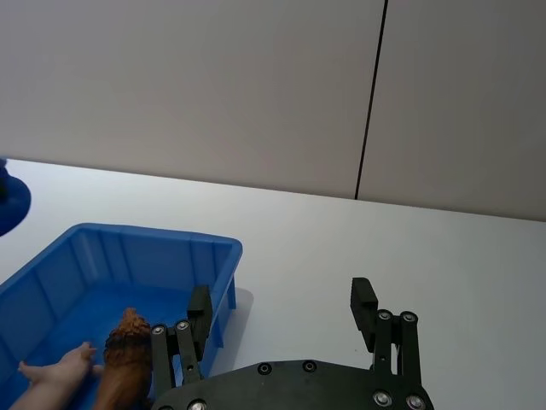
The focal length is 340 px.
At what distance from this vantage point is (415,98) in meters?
0.451

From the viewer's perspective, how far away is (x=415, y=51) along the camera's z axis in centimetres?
42.5

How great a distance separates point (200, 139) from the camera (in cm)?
55.4

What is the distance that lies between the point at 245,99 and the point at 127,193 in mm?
241

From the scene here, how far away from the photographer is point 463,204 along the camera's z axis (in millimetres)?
505

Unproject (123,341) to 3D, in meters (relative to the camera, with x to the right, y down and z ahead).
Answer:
(-0.102, 0.093, 0.228)

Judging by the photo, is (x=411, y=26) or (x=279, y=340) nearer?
(x=279, y=340)

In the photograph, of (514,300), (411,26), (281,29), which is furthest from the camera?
(281,29)

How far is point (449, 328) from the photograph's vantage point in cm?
32.6

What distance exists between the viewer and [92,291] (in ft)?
1.159

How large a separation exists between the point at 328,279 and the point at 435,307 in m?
0.115

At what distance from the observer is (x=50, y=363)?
28.1cm

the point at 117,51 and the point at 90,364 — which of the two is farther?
the point at 117,51

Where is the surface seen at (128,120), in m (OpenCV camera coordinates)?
(-0.241, -0.143, 0.560)

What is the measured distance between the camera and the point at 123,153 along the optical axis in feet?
1.947

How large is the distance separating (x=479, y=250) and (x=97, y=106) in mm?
614

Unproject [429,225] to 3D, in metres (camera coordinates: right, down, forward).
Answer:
(0.225, 0.028, 0.479)

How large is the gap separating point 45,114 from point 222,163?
1.069 feet

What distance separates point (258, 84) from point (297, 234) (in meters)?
0.226

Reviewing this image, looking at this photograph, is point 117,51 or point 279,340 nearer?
point 279,340

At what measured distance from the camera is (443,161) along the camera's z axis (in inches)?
18.94

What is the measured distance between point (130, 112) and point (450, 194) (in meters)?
0.522

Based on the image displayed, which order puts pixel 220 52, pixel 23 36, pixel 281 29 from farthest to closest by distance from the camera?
pixel 23 36, pixel 220 52, pixel 281 29
